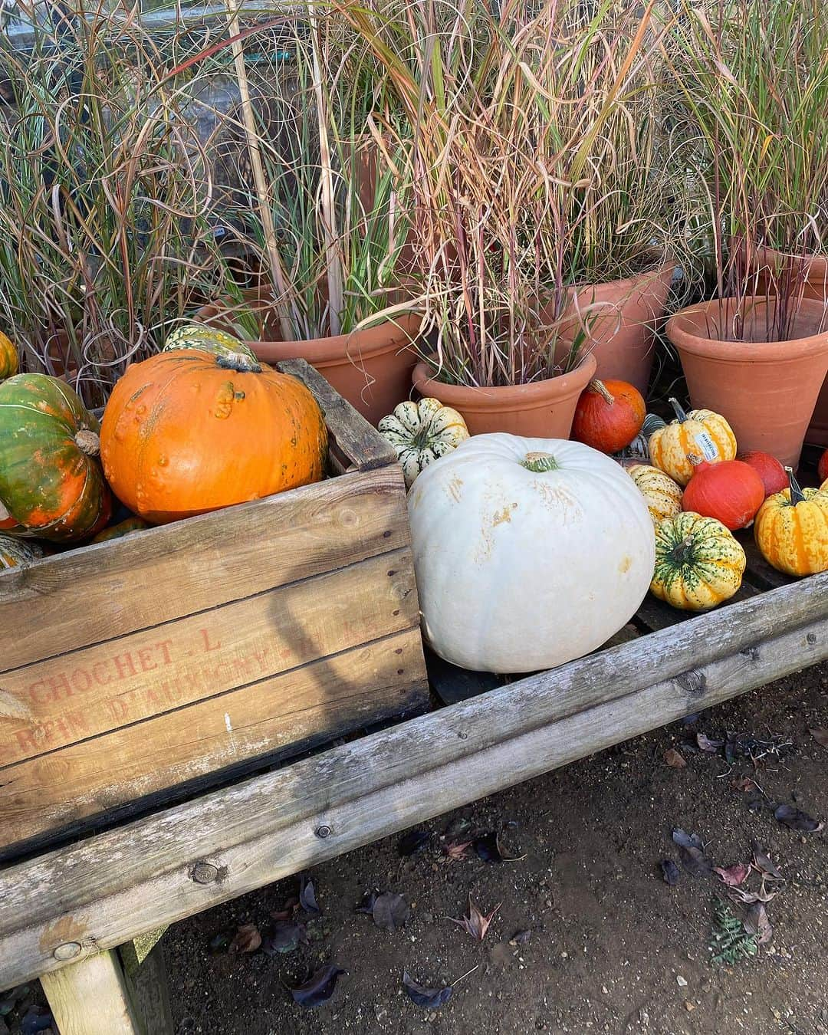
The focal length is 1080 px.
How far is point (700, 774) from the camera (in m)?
1.720
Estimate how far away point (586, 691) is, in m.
1.314
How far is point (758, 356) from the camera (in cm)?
171.4
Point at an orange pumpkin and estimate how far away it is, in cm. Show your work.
Pixel: (208, 435)
Edge pixels: (100, 443), (324, 426)
Size in the image = sqrt((324 - 100)^2 + (443 - 426)^2) = 225 px
Real size: about 25.6 cm
Depth = focal length * real size / size in the image = 1080 * 25.6 / 225 = 122.9 cm
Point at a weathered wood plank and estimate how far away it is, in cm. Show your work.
Pixel: (343, 422)
Edge pixels: (290, 359), (383, 466)
Size in the image = sqrt((383 - 290)^2 + (466 - 359)^2) = 142 px
Real size: about 16.9 cm
Depth = focal length * real size / size in the image = 1080 * 16.9 / 142 = 128.5 cm
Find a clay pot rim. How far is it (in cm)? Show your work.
Pixel: (503, 391)
Edge pixels: (420, 393), (590, 379)
Size in the image = sqrt((590 - 420)^2 + (393 - 379)^2) = 171 px
Real size: about 25.9 cm
Depth = focal length * real size / size in the image = 1080 * 25.9 / 171 = 163.6 cm
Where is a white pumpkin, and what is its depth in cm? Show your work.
Pixel: (528, 552)
Edge pixels: (418, 591), (646, 510)
Size in the image = sqrt((646 - 418)^2 + (591 - 510)^2) = 242 px
Real size: about 30.3 cm
Depth = focal length * real size / size in the image = 1080 * 30.3 / 242 = 135.2 cm
